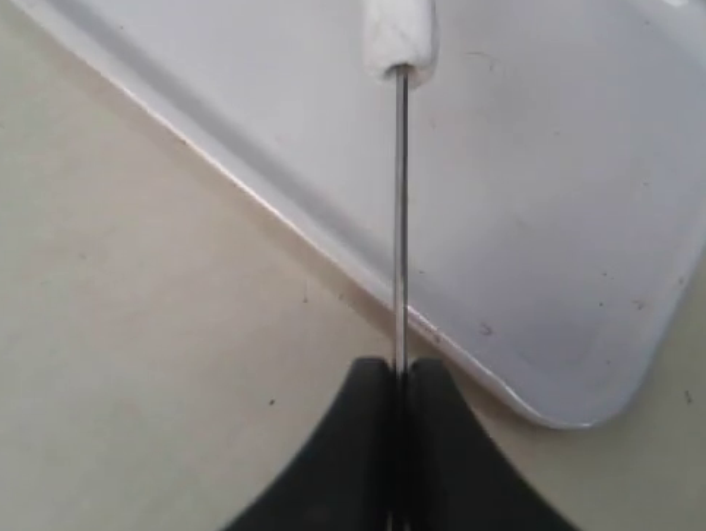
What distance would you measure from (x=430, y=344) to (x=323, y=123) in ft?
0.25

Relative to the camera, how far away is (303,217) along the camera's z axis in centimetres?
20.9

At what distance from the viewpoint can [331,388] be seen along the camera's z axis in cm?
20.7

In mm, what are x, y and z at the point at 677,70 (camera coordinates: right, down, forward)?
(132, -79, 282)

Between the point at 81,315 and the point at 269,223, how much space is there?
0.06 m

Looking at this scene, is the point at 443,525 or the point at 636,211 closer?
the point at 443,525

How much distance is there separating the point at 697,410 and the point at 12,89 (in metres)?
0.23

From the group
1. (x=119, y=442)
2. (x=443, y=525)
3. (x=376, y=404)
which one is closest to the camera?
(x=443, y=525)

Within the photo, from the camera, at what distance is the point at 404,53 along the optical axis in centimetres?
11.8

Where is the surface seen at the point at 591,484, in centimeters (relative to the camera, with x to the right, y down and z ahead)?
(7.3, 6.6, 22.2)

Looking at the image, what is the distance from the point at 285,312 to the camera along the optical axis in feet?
0.69

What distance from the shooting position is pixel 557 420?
21.5cm

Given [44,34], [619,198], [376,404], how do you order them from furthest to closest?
[619,198] → [44,34] → [376,404]

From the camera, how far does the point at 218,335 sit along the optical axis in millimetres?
202

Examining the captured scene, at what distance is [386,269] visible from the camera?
216 mm

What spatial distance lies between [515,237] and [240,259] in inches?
3.60

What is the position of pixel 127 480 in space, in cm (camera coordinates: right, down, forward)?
(-5.5, 5.3, 18.7)

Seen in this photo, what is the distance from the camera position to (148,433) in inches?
7.50

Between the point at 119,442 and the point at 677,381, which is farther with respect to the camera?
the point at 677,381

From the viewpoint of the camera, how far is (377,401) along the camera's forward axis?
0.10 m

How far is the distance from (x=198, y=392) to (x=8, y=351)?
0.05 m

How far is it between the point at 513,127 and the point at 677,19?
100mm

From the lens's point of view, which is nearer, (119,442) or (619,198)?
(119,442)
